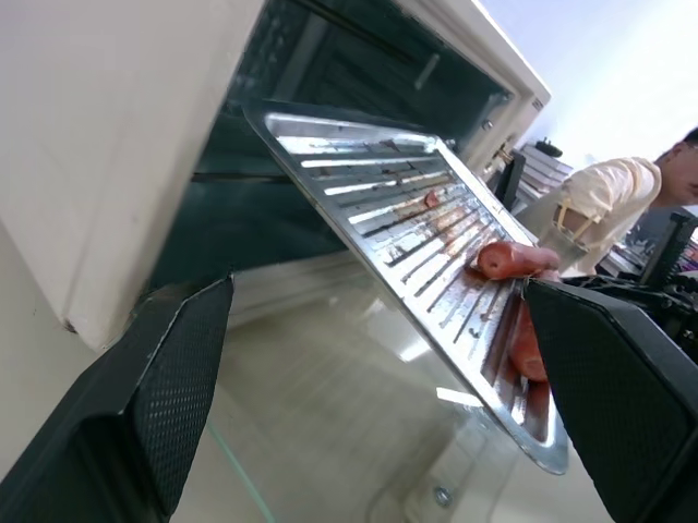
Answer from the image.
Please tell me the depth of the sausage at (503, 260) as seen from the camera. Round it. I'd estimate 23 cm.
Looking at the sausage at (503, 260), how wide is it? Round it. Probably around 2 cm.
